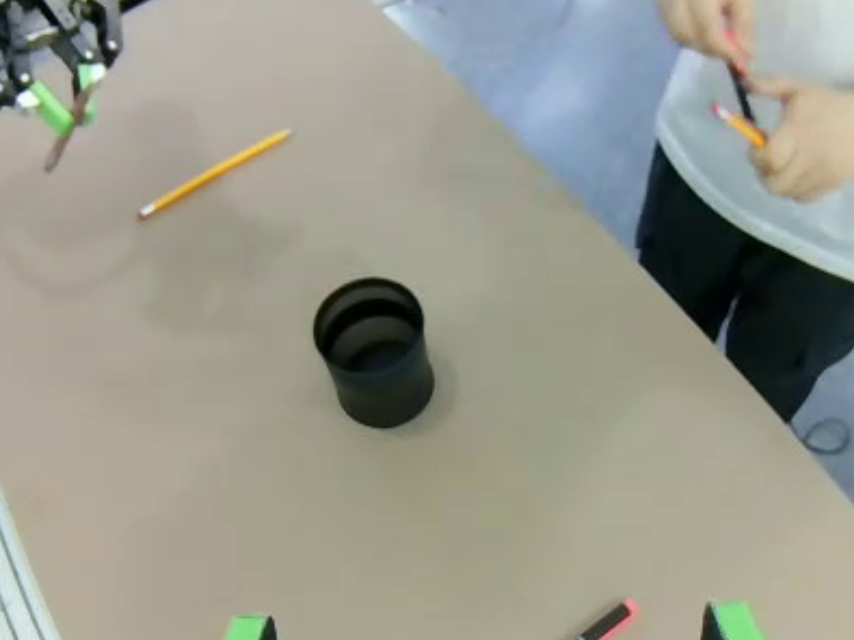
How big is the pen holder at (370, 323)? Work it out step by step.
Physical size ≈ 12.0 cm
Edge pixels: (361, 279), (384, 426)
Size in pixels = √((384 - 361)² + (426 - 279)²) = 149 px
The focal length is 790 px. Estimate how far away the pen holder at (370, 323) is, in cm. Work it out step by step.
Depth = focal length · physical size / size in pixels = 790 · 12.0 / 149 = 63.6 cm
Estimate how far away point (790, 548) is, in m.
0.586
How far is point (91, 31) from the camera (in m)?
0.447
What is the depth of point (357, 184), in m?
0.744
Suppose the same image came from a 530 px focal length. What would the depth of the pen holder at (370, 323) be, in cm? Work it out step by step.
Depth = focal length · physical size / size in pixels = 530 · 12.0 / 149 = 42.7 cm
